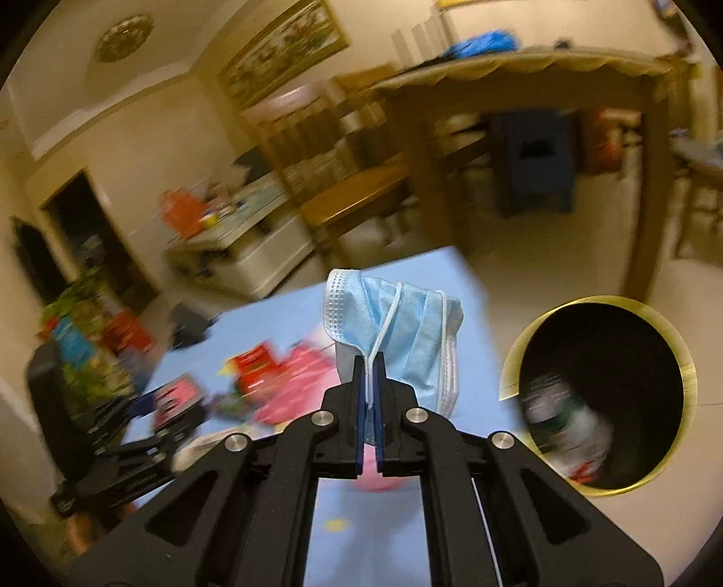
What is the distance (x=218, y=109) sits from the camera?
2734mm

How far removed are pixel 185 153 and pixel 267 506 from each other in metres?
3.838

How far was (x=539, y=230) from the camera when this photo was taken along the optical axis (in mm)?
1098

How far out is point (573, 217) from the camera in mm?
1068

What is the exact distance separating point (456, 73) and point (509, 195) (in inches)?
33.81

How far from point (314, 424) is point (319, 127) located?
125.3cm

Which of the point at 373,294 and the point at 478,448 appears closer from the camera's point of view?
the point at 478,448

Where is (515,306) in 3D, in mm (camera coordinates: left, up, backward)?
(-520, -55, -862)

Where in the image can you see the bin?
(601, 407)

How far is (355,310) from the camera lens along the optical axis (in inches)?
5.24

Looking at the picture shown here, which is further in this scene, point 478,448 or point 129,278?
point 129,278

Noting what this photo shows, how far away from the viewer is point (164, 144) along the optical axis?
236.3cm

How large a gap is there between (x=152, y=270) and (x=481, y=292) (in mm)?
3294

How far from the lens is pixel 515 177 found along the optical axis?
1113mm

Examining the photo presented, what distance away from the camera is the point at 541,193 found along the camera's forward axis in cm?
110.5

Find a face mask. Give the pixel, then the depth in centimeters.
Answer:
(407, 334), 13.3 centimeters

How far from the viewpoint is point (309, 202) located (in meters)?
1.085

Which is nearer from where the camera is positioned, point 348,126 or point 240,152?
point 348,126

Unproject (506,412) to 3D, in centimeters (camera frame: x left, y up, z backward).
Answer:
(-12.3, -10.6, -20.4)
